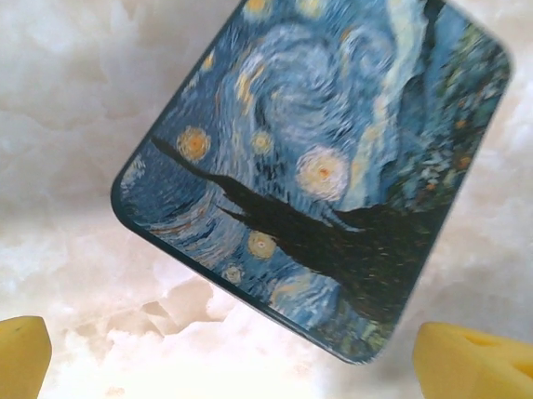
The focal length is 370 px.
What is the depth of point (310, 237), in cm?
14.8
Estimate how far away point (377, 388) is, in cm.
22.6
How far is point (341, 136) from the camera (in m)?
0.156
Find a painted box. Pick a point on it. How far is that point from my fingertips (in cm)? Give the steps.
Where the fingertips would meet: at (232, 338), depth ≈ 9.4 cm
Painted box: at (328, 165), depth ≈ 15.3 cm
Ahead = object depth - fingertip depth = 15.3 - 9.4 = 5.9 cm
Right of the fingertips ≈ 4.1 cm
Down from the fingertips ≈ -5.1 cm
Straight-line distance = √(ahead² + right² + down²) = √(5.9² + 4.1² + (-5.1)²) = 8.8 cm
